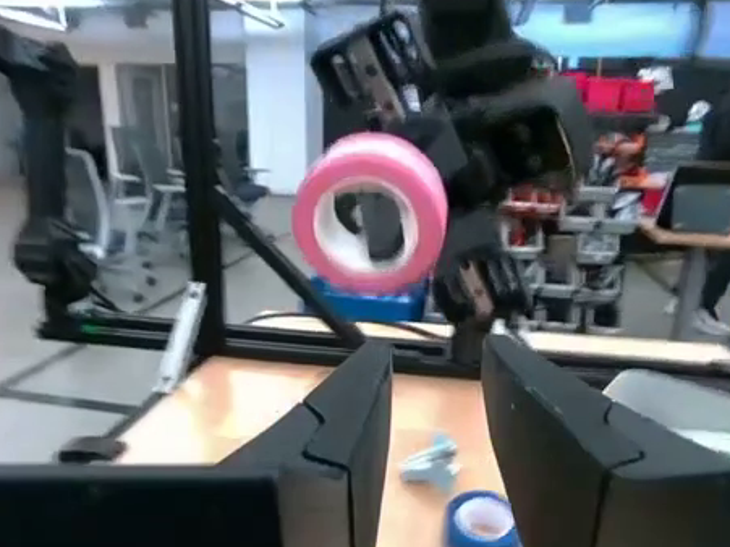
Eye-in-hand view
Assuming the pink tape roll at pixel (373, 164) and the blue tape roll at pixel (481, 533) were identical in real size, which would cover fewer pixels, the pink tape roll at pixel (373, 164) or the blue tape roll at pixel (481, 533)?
the blue tape roll
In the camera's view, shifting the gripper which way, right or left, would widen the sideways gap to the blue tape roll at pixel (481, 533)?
left
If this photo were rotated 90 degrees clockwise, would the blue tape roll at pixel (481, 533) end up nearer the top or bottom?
bottom
